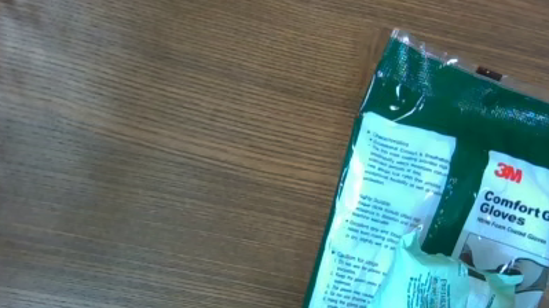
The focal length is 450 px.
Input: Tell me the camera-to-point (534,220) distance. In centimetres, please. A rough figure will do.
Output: 24 centimeters
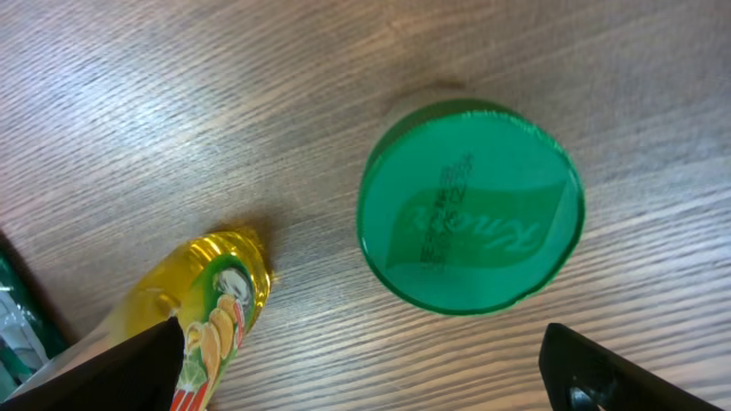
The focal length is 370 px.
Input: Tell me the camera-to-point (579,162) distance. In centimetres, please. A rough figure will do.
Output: 18 centimeters
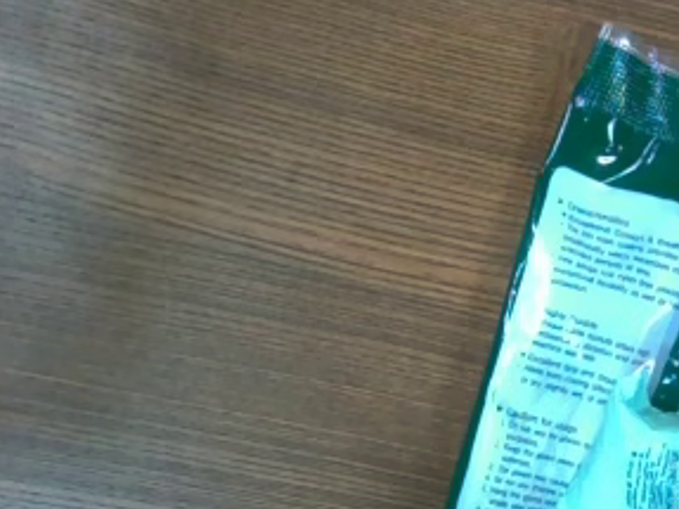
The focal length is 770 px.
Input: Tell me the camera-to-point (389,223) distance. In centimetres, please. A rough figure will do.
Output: 25 centimeters
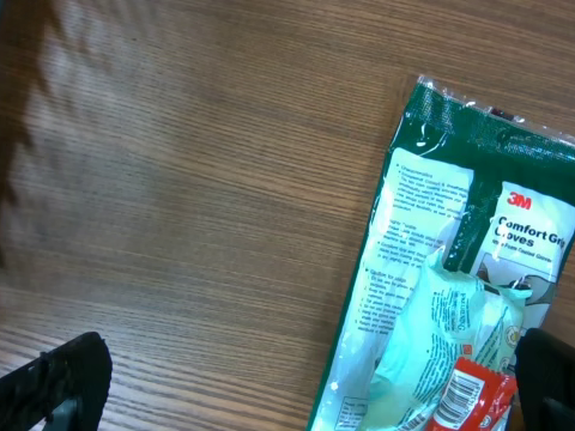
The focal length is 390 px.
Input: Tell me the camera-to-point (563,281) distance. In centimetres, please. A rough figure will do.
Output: 25 centimeters
